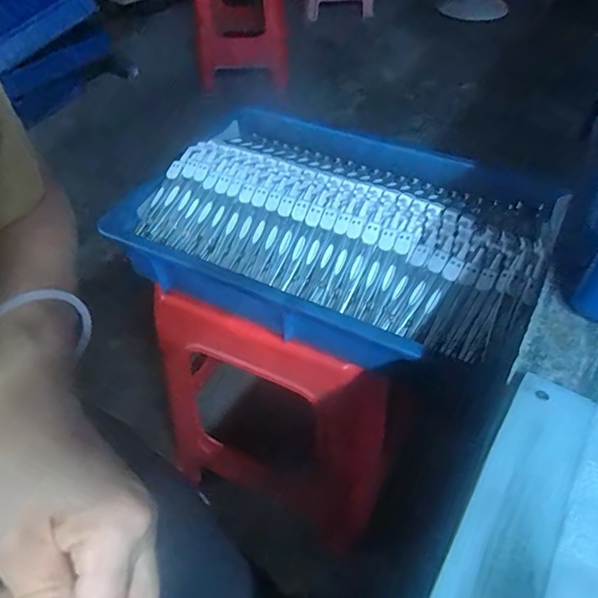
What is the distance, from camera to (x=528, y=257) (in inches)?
17.16

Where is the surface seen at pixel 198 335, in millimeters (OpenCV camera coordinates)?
(-113, 41, 525)

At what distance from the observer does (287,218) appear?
0.48 metres

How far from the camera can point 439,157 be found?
21.35 inches

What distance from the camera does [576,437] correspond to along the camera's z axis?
21.9cm

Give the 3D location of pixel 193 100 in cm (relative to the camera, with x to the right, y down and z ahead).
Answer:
(-36.2, -68.0, 160.8)

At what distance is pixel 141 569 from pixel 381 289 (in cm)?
30.3

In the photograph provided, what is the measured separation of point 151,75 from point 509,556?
1864mm

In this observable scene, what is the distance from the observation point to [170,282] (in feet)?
1.62

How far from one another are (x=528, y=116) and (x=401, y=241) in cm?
50.8

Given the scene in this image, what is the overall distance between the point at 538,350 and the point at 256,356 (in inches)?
12.01

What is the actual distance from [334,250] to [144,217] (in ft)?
0.70

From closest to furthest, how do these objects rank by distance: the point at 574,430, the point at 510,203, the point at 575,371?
1. the point at 574,430
2. the point at 575,371
3. the point at 510,203

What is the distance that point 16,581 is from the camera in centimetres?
18.7

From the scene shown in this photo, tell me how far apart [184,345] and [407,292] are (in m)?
0.27

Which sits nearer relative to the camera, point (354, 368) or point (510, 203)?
point (354, 368)

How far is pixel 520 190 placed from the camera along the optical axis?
51.1 centimetres

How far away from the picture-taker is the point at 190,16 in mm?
1619

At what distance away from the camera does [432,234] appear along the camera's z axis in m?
0.47

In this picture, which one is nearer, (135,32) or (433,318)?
(433,318)

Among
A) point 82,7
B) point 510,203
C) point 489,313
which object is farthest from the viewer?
point 82,7

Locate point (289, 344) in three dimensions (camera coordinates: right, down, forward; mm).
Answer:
(-10, 46, 474)

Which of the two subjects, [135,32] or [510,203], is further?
[135,32]
